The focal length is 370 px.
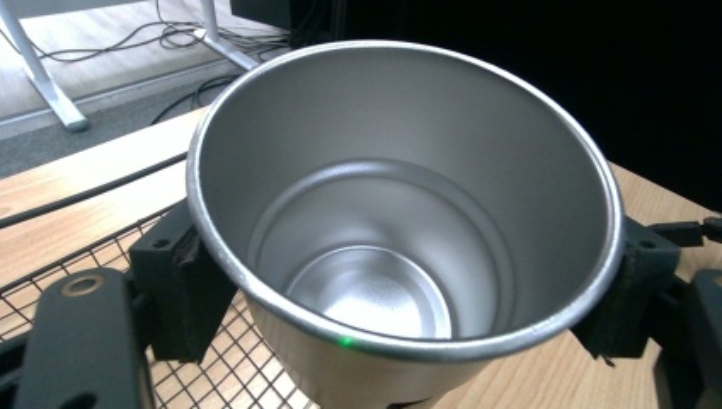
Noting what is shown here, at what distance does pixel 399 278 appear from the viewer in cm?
12.3

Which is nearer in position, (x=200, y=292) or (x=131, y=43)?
(x=200, y=292)

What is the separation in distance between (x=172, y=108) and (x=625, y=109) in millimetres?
1512

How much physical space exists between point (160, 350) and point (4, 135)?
5.661ft

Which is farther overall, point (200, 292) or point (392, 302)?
point (392, 302)

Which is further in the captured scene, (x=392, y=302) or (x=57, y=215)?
(x=57, y=215)

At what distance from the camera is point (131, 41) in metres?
1.771

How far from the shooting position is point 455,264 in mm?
115

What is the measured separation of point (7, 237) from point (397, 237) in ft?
1.071

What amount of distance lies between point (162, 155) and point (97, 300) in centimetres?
34.8

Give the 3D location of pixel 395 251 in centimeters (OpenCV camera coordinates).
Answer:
(1.2, 1.6, 12.7)

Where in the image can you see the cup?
(401,222)

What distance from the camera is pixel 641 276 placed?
68mm

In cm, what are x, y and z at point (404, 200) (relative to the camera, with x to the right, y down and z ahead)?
(1.4, -0.1, 11.9)

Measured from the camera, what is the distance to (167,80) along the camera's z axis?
5.232 ft

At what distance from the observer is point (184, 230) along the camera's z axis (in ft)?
0.238

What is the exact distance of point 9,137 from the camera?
128.0cm

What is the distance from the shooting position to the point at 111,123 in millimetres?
1387
